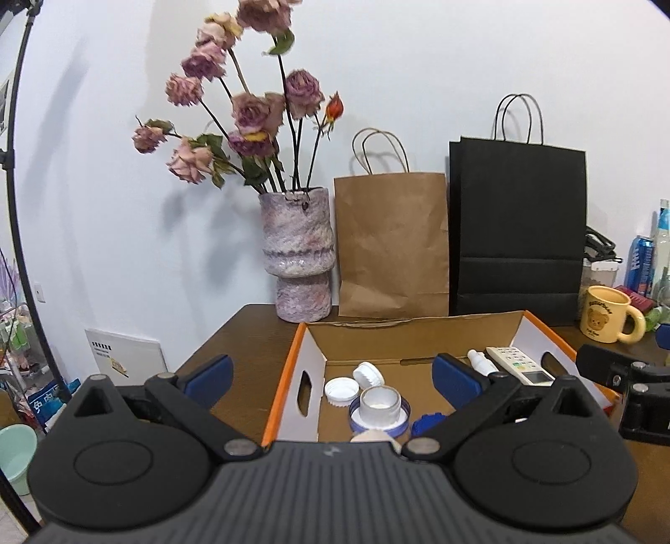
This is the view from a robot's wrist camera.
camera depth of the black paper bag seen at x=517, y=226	45.8 cm
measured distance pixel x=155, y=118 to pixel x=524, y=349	91.7 cm
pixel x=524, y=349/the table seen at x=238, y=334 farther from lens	the table seen at x=238, y=334
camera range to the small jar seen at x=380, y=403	31.6 cm
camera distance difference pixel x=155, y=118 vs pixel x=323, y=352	18.6 cm
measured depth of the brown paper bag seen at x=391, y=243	55.3 cm
